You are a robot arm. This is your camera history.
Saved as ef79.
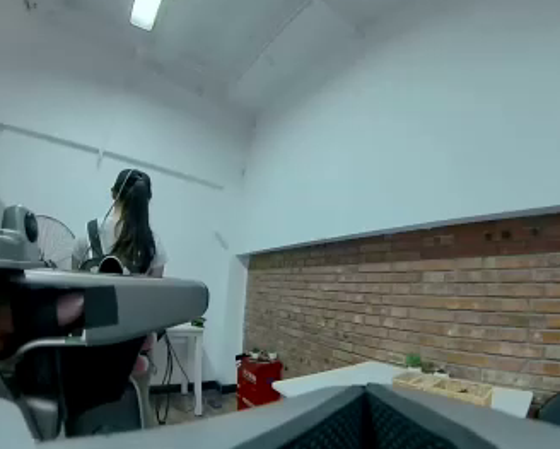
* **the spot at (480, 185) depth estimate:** 78 centimetres.
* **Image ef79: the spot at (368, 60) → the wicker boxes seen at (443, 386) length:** 196 centimetres.
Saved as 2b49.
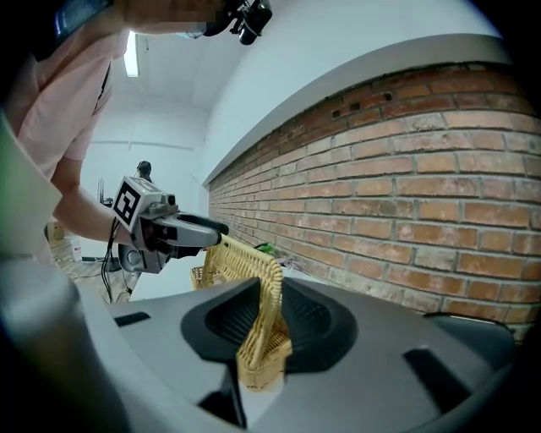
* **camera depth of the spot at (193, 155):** 205 centimetres.
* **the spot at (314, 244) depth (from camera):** 46 centimetres.
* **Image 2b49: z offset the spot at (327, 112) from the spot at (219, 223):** 17 centimetres.
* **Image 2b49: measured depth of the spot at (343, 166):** 37 centimetres.
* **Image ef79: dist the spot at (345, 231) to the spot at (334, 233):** 10 centimetres.
